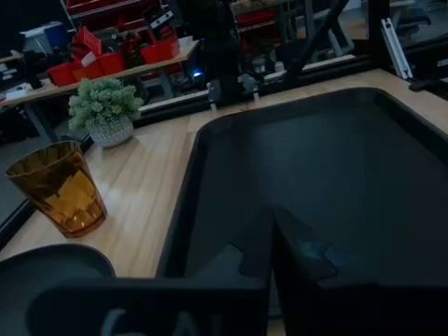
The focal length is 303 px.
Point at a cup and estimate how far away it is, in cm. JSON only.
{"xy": [60, 187], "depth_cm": 37.4}
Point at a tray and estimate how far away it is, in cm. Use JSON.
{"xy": [348, 177], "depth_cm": 38.5}
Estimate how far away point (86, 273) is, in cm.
33.1
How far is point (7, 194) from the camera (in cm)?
275.5
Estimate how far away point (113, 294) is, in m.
0.03
